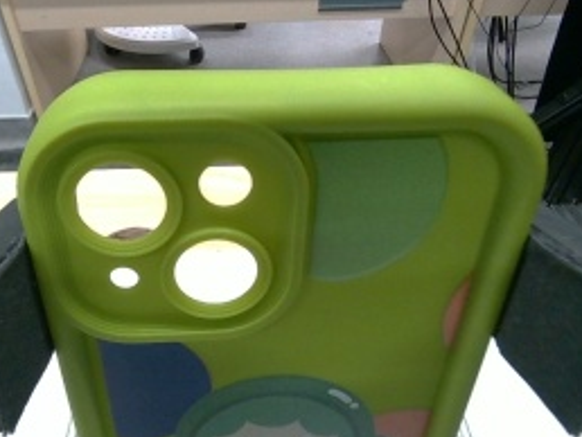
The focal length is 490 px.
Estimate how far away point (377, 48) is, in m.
1.846
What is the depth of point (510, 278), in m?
0.080
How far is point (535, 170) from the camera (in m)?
0.069
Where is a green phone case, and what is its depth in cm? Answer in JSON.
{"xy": [278, 282], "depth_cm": 7.8}
